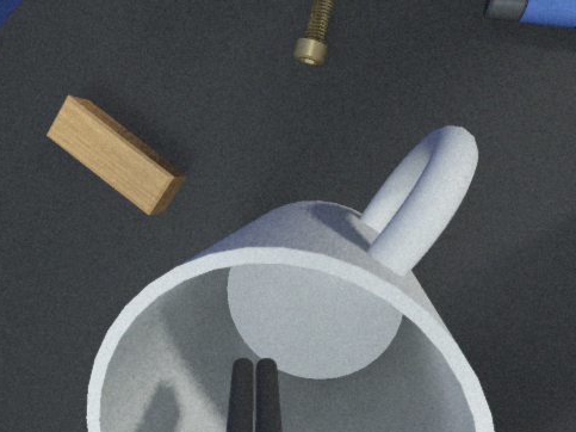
From the wrist camera, does the bolt show up left or right of the gripper? Reply in plain English.
Right!
The block, left or right of the fingertips, and how much (cm)? Roughly is fine. Reply in plain English.
6 centimeters left to line up with the block.
Quick one: lateral offset from the jaws to the spot at pixel (131, 230) (cm)? Roughly is fine. Reply in plain English.
Roughly 6 centimeters left.
Find the depth of the bolt. (Unit: cm) Roughly is fine. Reply in plain English.
15 centimeters from the camera.
Required end-effector translation to the spot at pixel (81, 24) (cm)? Roughly is fine. Reply in plain English.
I'd say 8 centimeters left, 9 centimeters up and 12 centimeters forward.
How far ahead along the tool axis is the mug from the TCP (cm)? Roughly is fine. Reply in plain English.
About 8 centimeters, forward only.
Compute the distance along the gripper's forward axis from the finger tips to the block. (Unit: cm) Roughly is fine. Reply in plain English.
10 centimeters or so.
